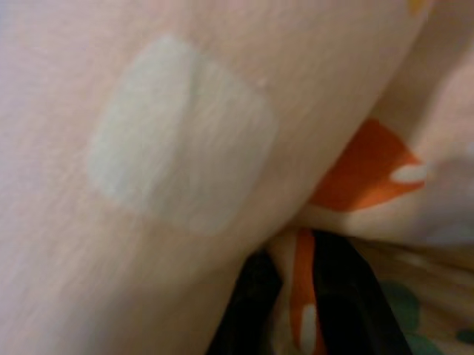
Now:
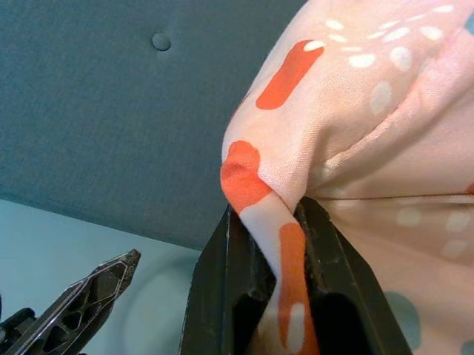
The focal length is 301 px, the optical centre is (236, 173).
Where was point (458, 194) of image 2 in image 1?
out of view
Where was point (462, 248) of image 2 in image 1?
out of view
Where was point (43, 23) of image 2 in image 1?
out of view
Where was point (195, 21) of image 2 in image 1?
out of view
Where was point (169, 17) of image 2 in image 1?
out of view
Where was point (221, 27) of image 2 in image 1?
out of view
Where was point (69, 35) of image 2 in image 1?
out of view
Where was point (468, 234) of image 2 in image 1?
out of view
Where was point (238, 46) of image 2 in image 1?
out of view
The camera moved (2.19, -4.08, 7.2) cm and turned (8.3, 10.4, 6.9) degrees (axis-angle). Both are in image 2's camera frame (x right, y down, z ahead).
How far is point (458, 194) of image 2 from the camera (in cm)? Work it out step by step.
Match in image 1: out of view, so can't triangulate
Depth ≈ 9.4 cm
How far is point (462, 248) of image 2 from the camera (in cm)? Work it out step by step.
Match in image 1: out of view, so can't triangulate
Depth ≈ 10.3 cm
